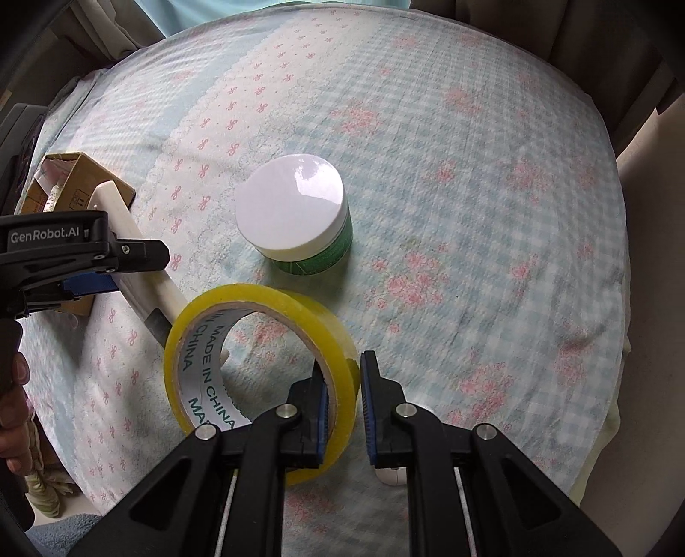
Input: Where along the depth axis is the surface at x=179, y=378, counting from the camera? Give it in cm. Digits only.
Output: 12.0
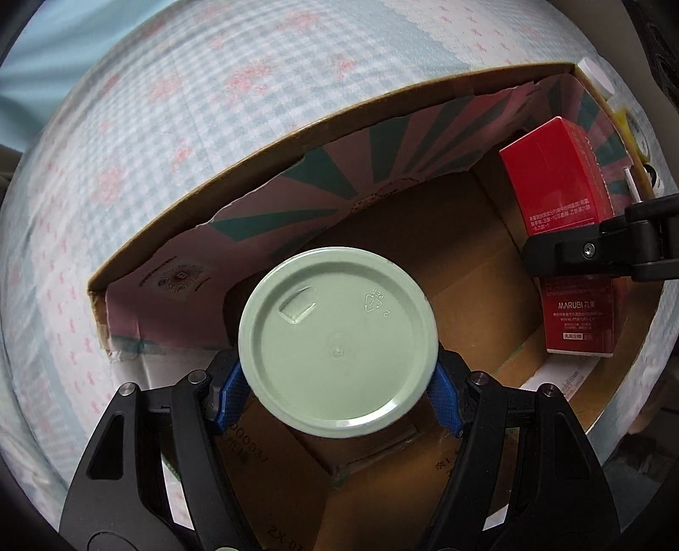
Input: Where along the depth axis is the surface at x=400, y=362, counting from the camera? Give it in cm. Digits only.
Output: 8.6
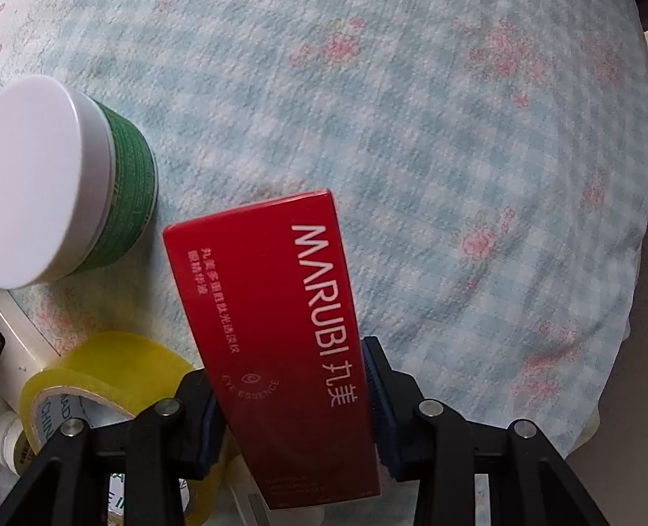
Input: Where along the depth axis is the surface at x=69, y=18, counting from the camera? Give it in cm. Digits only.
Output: 11.2
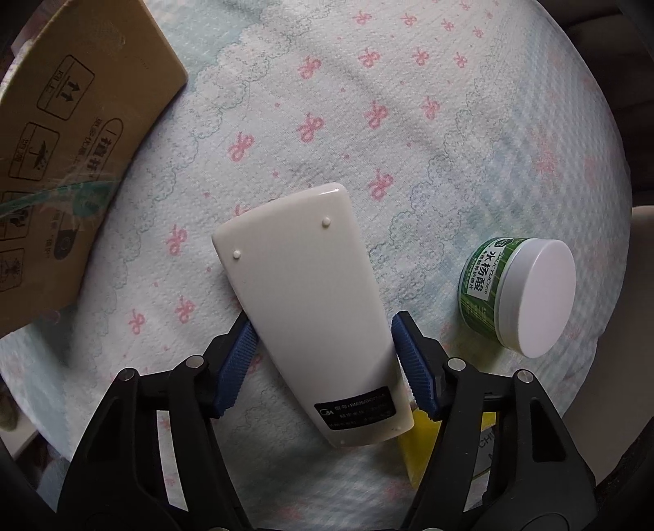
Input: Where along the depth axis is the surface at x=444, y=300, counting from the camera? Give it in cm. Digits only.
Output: 13.6
